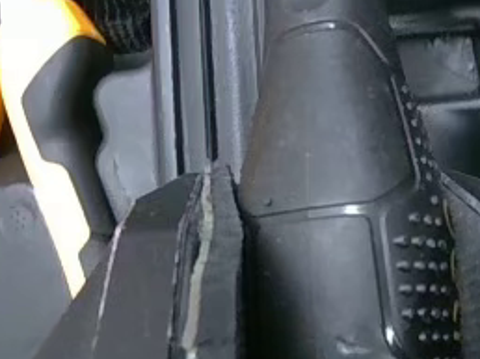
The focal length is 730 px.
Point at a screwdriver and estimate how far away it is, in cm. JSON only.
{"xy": [328, 66], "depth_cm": 9.1}
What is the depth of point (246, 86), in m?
0.115
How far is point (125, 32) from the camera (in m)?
0.133
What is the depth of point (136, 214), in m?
0.081
